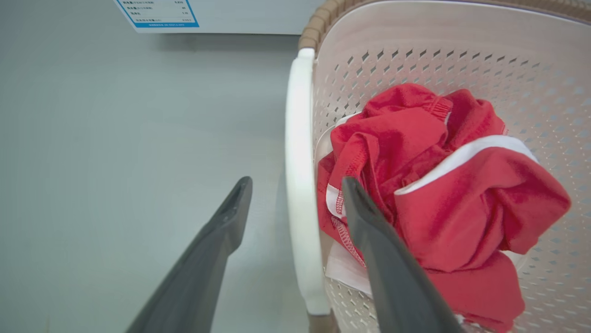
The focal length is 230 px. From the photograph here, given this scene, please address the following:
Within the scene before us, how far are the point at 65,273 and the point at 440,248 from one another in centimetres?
36.8

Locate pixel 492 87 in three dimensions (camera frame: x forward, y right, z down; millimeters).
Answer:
(210, 192, -87)

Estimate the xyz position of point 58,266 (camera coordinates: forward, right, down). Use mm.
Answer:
(237, -266, 100)

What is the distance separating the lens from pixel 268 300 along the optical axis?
0.25m

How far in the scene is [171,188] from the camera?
0.881 feet

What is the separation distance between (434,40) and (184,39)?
309mm

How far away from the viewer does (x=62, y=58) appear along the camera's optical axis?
0.29m

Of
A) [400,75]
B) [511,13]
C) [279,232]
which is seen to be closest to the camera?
[511,13]

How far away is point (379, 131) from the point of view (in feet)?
0.58

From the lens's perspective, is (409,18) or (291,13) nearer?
(409,18)

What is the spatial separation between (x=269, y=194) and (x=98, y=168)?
0.693ft

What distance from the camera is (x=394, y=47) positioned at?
18.0 centimetres

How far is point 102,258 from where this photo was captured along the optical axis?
243 millimetres

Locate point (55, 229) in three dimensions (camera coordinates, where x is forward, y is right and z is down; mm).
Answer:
(246, -278, 61)

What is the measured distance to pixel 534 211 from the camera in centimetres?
14.3

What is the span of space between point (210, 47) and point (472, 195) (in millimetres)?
345

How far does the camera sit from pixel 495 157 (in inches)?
5.48

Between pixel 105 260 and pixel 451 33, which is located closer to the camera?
pixel 451 33

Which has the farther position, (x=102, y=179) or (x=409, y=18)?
(x=102, y=179)

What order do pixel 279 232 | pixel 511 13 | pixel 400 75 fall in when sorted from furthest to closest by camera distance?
pixel 279 232 → pixel 400 75 → pixel 511 13

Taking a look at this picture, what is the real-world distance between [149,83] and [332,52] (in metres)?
0.26

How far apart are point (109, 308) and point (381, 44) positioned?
37.0cm

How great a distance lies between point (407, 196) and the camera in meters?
0.14
